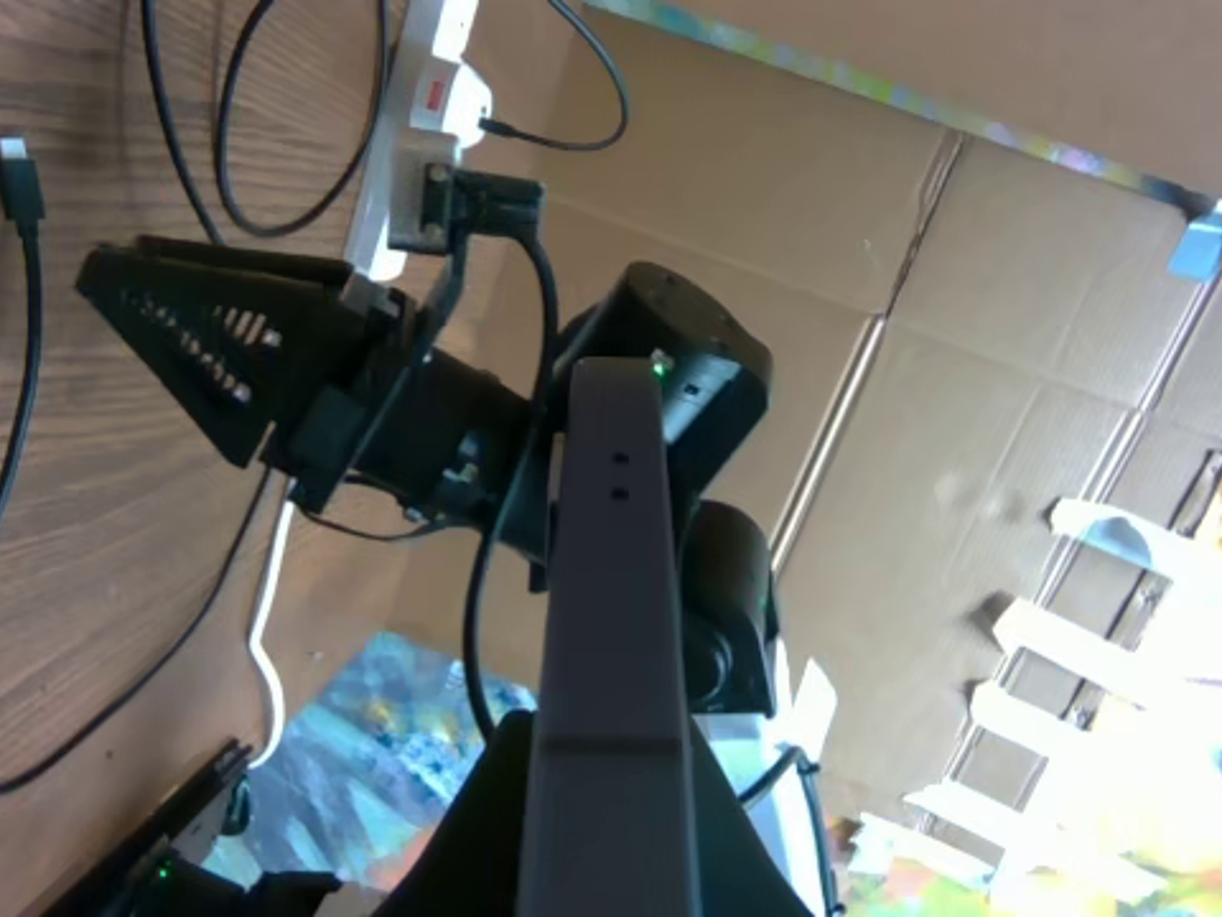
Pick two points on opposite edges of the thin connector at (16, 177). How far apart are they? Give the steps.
Actual size ≈ 3.1 cm
Edge pixels: (7, 139), (30, 230)
Size in the image = √((30 − 7)² + (230 − 139)²) = 94 px
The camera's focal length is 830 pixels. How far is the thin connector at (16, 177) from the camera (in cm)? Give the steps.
Depth = focal length × actual size / size in the image = 830 × 3.1 / 94 = 27.4 cm
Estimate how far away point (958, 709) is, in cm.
102.8
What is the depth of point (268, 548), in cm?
62.6
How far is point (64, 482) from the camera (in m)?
0.375
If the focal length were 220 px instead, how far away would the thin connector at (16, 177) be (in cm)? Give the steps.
Depth = focal length × actual size / size in the image = 220 × 3.1 / 94 = 7.3 cm
